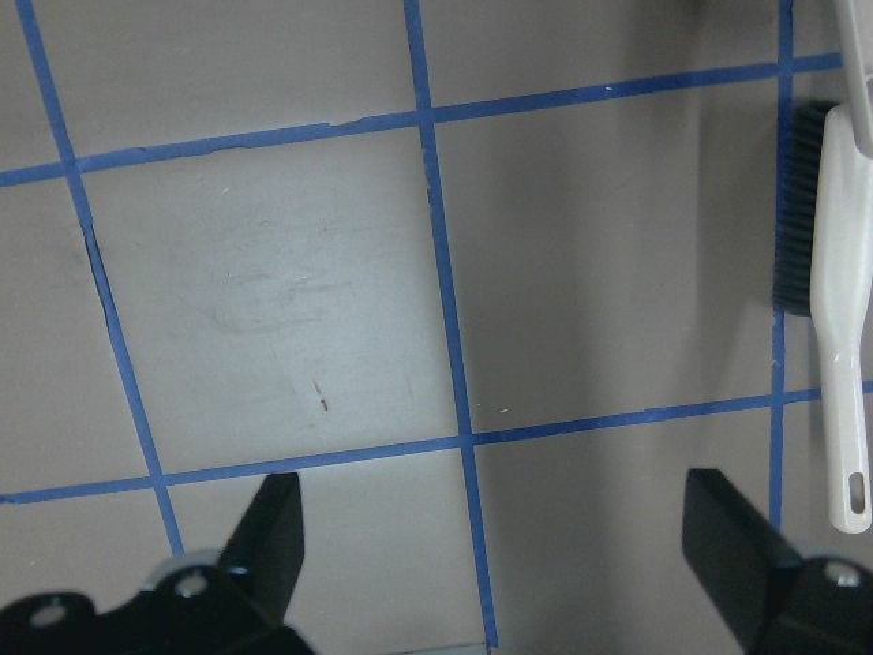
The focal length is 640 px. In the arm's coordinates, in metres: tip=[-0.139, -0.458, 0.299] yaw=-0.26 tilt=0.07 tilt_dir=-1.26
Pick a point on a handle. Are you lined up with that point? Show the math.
Handle: at (853, 48)
Going straight down, the gripper lands at: (456, 268)
Error right in the image: about 0.218 m
Error up in the image: about 0.130 m
Image right, in the arm's axes = (cos(yaw), sin(yaw)) = (cos(-0.26), sin(-0.26)) = (0.966, -0.257)
Image up, in the arm's axes = (-sin(yaw), cos(yaw)) = (0.257, 0.966)
Move = error right * image right + error up * image up = 0.218 * (0.966, -0.257) + 0.130 * (0.257, 0.966) = (0.244, 0.070) m
Goal = tip + move = (-0.139, -0.458) + (0.244, 0.070) = (0.105, -0.388) m
Distance to move = sqrt(0.244^2 + 0.070^2) = 0.254 m
Lined up (within 0.02 m)? 0.254 >= 0.02, so no
